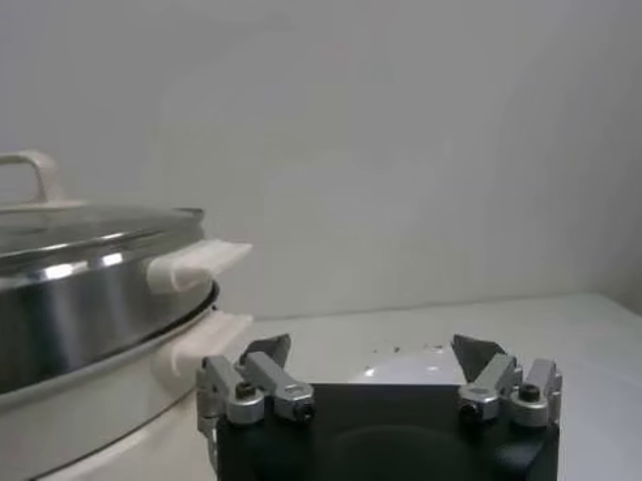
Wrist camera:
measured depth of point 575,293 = 67.8 centimetres
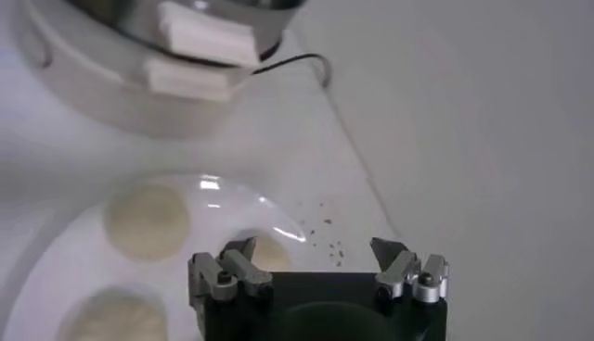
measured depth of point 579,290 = 36.8 centimetres
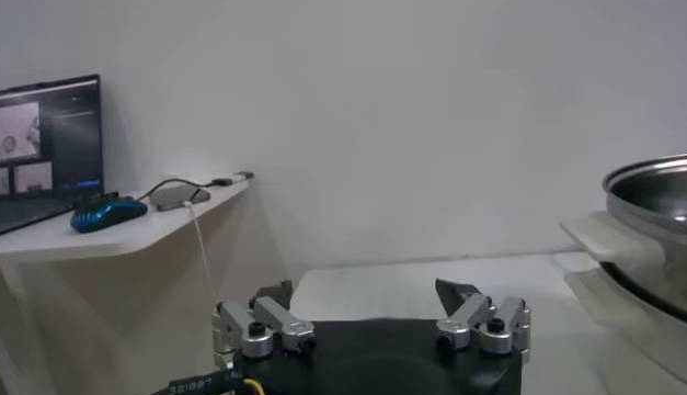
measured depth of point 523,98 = 62.7 centimetres
